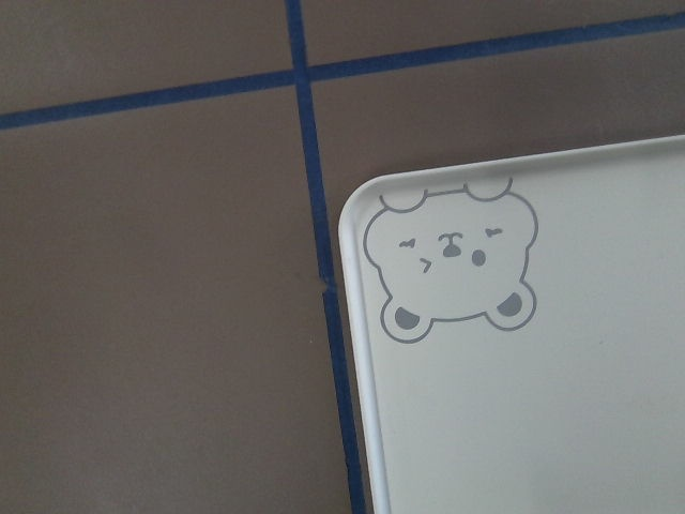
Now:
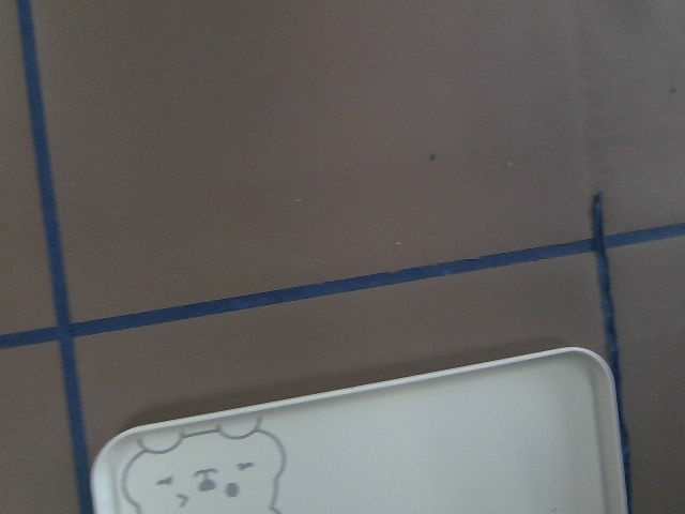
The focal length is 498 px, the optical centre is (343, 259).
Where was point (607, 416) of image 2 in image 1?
out of view
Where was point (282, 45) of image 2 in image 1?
out of view
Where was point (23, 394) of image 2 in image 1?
[259, 144]
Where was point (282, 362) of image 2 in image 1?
[538, 117]
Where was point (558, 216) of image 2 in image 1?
out of view
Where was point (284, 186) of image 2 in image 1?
out of view
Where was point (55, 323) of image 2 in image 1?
[292, 66]
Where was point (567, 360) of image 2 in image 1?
out of view
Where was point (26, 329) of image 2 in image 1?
[262, 72]
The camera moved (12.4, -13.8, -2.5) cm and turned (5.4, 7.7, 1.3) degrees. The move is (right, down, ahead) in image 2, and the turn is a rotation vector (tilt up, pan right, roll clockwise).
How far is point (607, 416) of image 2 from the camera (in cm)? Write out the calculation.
Match in image 1: out of view, so can't triangulate
Estimated depth ≈ 38.4 cm
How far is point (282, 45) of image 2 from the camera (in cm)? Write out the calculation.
Match in image 1: out of view, so can't triangulate
Estimated depth ≈ 36.7 cm
